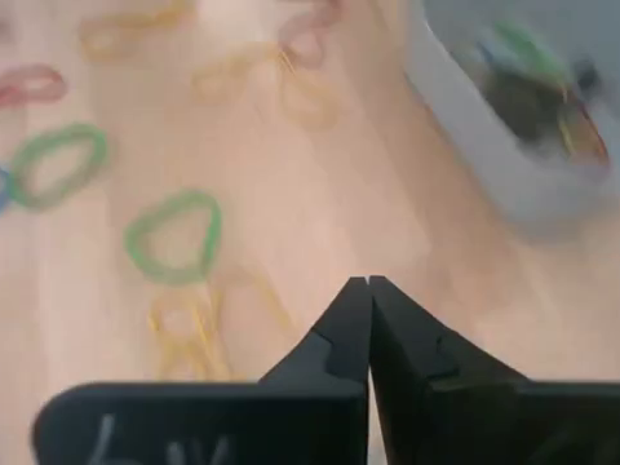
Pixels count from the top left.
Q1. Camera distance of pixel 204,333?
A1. ~24.1 centimeters

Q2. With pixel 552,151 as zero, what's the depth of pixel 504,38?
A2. ~4.6 centimeters

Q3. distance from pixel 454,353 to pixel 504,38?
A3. ~34.6 centimeters

